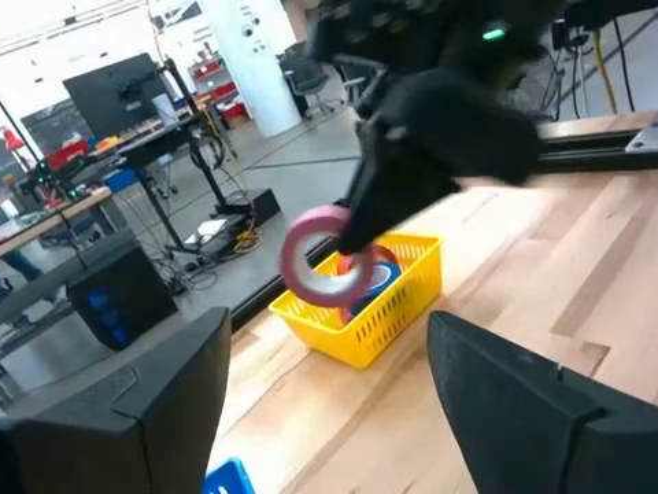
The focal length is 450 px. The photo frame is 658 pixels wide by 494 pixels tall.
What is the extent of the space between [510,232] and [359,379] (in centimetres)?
26.0

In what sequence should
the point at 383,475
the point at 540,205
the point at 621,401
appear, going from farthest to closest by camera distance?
the point at 540,205 > the point at 383,475 > the point at 621,401

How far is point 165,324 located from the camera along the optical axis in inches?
97.73

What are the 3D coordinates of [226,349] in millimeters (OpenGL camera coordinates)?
(-25, -24, -104)

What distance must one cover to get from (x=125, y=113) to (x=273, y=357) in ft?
8.837

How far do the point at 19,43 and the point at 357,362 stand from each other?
4.381 meters

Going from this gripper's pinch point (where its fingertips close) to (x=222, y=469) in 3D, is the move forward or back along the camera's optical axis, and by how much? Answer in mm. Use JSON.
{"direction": "forward", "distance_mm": 179}

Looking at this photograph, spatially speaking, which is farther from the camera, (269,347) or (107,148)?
(107,148)

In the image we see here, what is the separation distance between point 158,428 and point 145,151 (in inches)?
111.81

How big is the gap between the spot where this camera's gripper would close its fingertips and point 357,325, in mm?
296

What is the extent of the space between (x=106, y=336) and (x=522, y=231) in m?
2.348

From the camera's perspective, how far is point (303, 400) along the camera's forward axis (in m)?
0.420

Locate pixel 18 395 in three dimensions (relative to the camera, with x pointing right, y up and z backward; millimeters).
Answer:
(-1655, -793, -2197)

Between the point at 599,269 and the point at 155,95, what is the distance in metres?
2.876

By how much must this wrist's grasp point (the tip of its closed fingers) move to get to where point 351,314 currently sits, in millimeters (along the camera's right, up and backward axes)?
(22, -49, -349)

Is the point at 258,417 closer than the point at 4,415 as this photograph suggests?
Yes

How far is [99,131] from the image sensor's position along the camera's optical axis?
8.655ft

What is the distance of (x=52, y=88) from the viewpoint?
3644mm

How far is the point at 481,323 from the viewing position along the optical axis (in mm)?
417

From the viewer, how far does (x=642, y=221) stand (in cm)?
46.2

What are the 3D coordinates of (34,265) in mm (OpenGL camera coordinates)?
(-1926, -120, -2725)

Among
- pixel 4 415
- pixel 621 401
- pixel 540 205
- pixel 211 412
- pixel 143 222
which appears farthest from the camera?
pixel 143 222

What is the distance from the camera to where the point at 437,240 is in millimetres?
463

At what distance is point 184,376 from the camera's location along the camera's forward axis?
2.89 inches

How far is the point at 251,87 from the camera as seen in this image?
14.279ft

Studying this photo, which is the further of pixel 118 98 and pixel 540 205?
pixel 118 98

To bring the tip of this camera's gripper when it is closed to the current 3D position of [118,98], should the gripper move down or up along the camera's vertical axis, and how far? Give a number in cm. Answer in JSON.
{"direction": "up", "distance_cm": 95.2}
